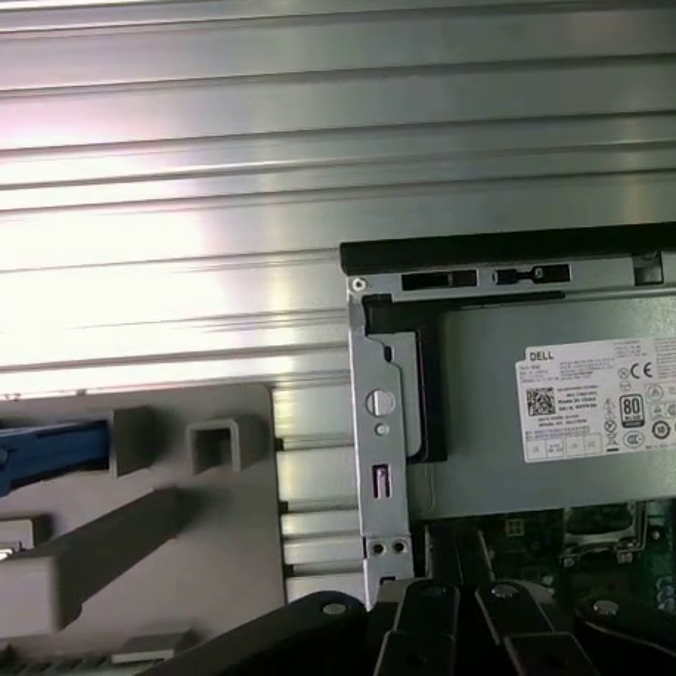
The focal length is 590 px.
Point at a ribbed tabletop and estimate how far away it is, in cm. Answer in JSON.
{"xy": [390, 145], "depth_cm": 38.1}
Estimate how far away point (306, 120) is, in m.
0.380
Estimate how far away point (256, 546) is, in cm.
36.0
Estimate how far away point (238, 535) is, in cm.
36.0
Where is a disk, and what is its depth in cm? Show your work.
Location: (22, 458)
Edge pixels: (20, 427), (30, 484)
Size in the image = √((30 − 20)² + (484 − 427)²) = 58 px
Actual size ≈ 2.6 cm
Distance = focal length × actual size / size in the image = 590 × 2.6 / 58 = 26.4 cm
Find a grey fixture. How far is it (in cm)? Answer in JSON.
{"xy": [169, 512], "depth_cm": 34.9}
